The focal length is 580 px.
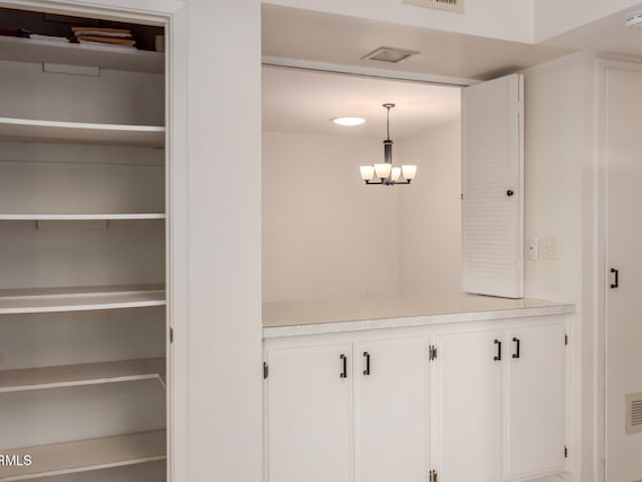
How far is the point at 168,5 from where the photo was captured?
214cm

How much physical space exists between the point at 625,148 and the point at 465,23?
43.7 inches

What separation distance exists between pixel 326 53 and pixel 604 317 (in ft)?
6.41

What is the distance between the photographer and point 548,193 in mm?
3138

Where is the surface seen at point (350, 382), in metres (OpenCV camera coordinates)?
(0.13, 0.62, 2.53)

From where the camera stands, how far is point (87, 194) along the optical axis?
2782mm

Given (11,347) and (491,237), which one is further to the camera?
(491,237)

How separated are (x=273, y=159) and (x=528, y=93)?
442 centimetres

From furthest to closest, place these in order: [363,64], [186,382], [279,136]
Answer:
[279,136], [363,64], [186,382]

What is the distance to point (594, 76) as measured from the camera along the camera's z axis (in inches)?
115

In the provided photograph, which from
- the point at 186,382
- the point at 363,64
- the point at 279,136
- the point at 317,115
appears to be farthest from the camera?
the point at 279,136

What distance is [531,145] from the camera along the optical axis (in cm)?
324

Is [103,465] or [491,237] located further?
[491,237]

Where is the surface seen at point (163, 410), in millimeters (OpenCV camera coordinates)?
(-797, 854, 2899)

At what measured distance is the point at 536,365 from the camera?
9.69 ft

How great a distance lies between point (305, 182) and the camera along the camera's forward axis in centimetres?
749

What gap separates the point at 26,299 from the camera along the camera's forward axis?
2.36m

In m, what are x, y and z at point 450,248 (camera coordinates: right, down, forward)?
(1.52, 0.09, 6.81)

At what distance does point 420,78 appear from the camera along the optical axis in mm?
3247

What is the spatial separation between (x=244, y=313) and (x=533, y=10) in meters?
2.00

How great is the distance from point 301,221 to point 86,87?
15.9 ft

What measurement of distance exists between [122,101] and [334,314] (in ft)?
4.81

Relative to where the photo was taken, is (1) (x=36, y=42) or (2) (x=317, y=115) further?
(2) (x=317, y=115)
